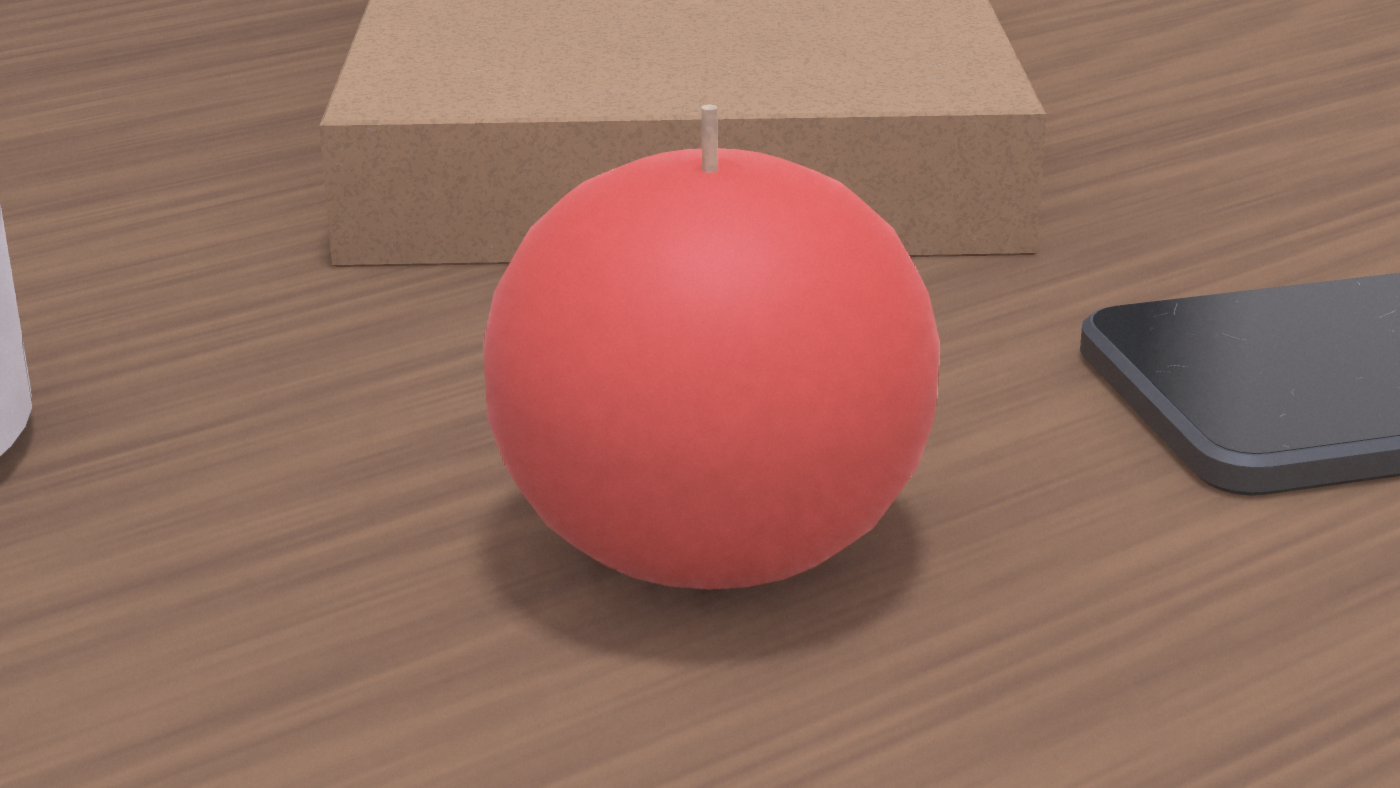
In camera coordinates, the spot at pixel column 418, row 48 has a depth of 505 mm.
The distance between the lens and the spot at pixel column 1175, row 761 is 311 mm.
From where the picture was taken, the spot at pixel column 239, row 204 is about 510 mm away.
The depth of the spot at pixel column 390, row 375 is 427 mm.
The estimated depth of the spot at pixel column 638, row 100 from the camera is 471 mm.
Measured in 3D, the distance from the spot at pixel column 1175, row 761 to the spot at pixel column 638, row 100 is 214 mm.
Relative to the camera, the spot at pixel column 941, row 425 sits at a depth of 406 mm.
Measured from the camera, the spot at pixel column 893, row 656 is 336 mm away.
